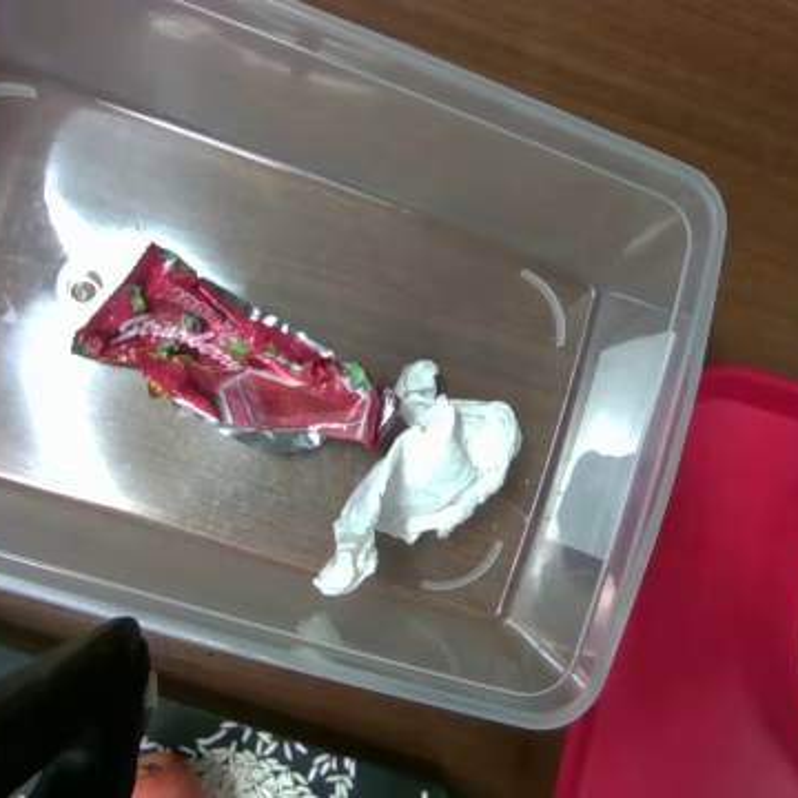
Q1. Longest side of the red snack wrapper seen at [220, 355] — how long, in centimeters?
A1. The true length of the red snack wrapper seen at [220, 355], not its pixel size, is 11.3 cm.

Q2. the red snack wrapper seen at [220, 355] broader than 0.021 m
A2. Yes.

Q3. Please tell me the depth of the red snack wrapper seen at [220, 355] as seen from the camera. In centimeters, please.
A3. The distance between the lens and the red snack wrapper seen at [220, 355] is 27.8 cm.

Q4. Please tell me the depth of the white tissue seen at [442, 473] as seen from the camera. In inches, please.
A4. From the lens, the white tissue seen at [442, 473] is about 10.9 in away.

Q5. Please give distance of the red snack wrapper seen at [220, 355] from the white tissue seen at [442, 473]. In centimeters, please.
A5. The actual distance between the red snack wrapper seen at [220, 355] and the white tissue seen at [442, 473] is close to 9.7 cm.

